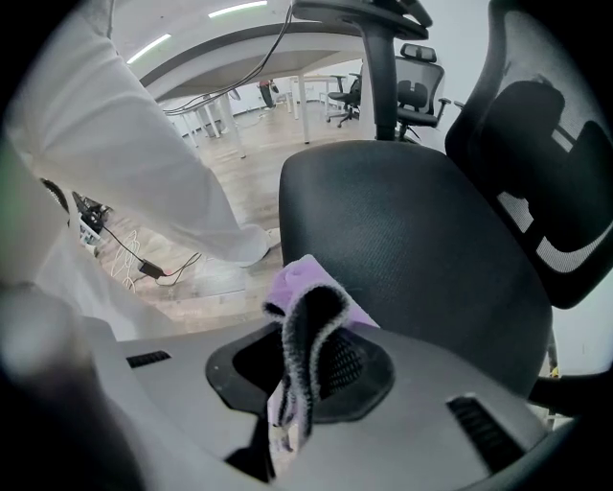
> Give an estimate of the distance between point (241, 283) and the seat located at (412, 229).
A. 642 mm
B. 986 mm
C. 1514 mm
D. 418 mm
A
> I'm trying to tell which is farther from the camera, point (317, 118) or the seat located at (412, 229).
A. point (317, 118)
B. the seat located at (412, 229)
A
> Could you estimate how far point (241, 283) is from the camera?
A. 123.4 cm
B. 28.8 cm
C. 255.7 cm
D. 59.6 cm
D
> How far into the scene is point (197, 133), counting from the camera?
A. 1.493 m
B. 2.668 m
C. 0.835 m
B
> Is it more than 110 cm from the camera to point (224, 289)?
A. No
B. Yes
A
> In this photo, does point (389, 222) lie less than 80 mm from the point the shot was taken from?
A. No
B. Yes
A
